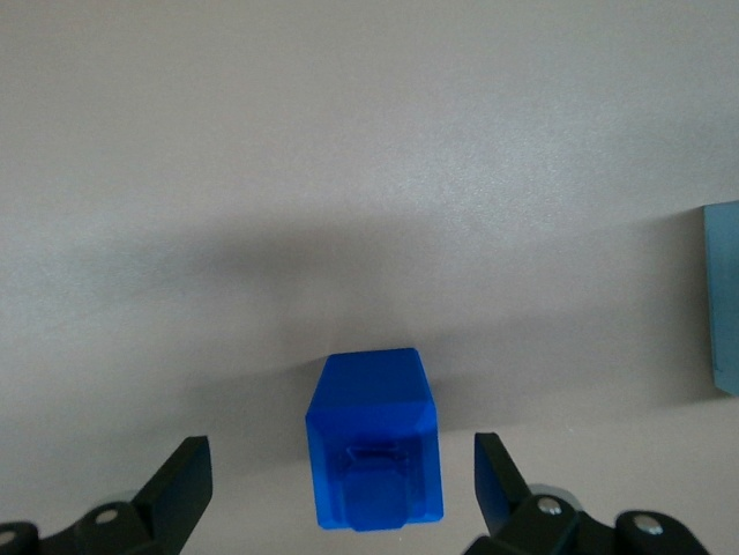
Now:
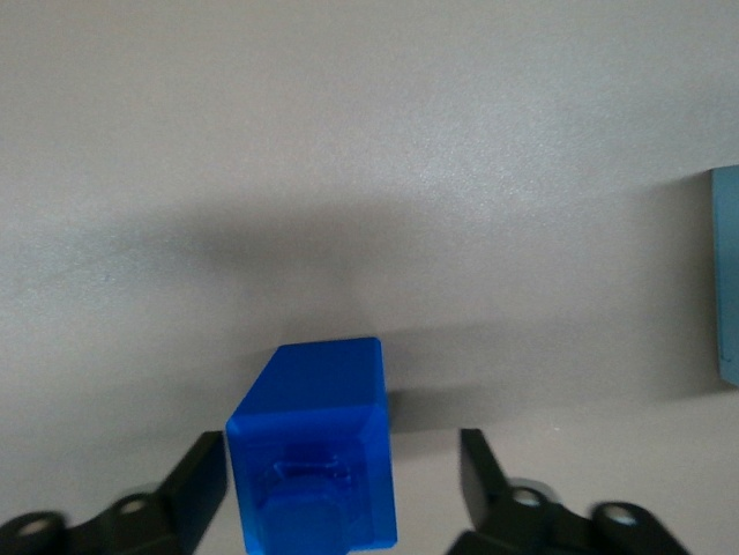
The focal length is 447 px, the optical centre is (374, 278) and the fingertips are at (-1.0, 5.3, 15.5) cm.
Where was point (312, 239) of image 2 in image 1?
[345, 253]
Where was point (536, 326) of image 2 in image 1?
[553, 339]
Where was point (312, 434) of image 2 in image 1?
[376, 424]
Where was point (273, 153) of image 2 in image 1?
[297, 169]
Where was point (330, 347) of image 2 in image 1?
[375, 354]
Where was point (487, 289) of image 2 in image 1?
[510, 306]
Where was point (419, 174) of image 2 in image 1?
[442, 196]
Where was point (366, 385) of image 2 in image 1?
[416, 386]
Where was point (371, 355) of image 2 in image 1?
[414, 362]
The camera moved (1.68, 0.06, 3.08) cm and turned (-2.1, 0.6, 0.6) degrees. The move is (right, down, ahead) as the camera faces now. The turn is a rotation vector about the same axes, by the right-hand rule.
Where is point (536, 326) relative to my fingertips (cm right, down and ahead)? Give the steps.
In image 1: (553, 339)
Lens distortion: small
With the camera's turn undone = (553, 339) rotated by (2.1, -0.6, -0.6) degrees = (547, 320)
Parallax in x = 547 - 536 = 11 px
Pixels from centre = 547 - 374 = 173 px
Depth = (focal length · move right - pixels from centre · move ahead) / parallax = (447 · 1.68 - 173 · 3.08) / 11 = (750.96 - 532.84) / 11 = 218.12 / 11 = 19.8 cm
Right of the camera = (x - centre x) · depth / focal length = (536 - 374) · 19.8 / 447 = 7.2 cm
Down from the camera = (y - centre y) · depth / focal length = (326 - 278) · 19.8 / 447 = 2.1 cm
From the fingertips = (right, down, depth) - fingertips = (7.2, 2.1, 19.8) - (-1.0, 5.3, 15.5) = (8.2, -3.2, 4.3) cm
Between the fingers? no
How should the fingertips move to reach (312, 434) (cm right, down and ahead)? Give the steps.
In image 1: (376, 424)
Lens distortion: small
With the camera's turn undone = (376, 424) rotated by (2.1, -0.6, -0.6) degrees = (373, 406)
Parallax in x = 373 - 312 = 61 px
Pixels from centre = 373 - 374 = -1 px
Depth = (focal length · move right - pixels from centre · move ahead) / parallax = (447 · 1.68 - (-1) · 3.08) / 61 = (750.96 - (-3.08)) / 61 = 754.04 / 61 = 12.4 cm
Right of the camera = (x - centre x) · depth / focal length = (312 - 374) · 12.4 / 447 = -1.7 cm
Down from the camera = (y - centre y) · depth / focal length = (434 - 278) · 12.4 / 447 = 4.3 cm
From the fingertips = (right, down, depth) - fingertips = (-1.7, 4.3, 12.4) - (-1.0, 5.3, 15.5) = (-0.7, -1.0, -3.1) cm
Between the fingers? maybe
